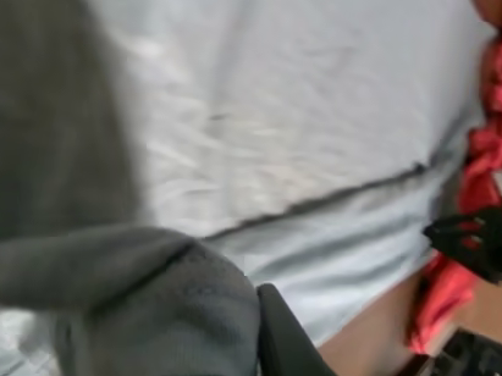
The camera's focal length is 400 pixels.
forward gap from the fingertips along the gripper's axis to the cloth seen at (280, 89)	5.5 inches
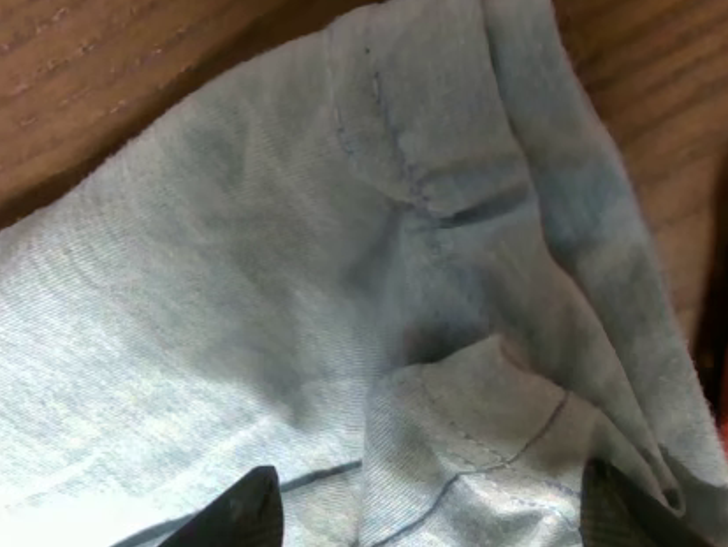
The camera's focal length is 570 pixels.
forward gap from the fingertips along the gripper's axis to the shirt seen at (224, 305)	0.7 inches
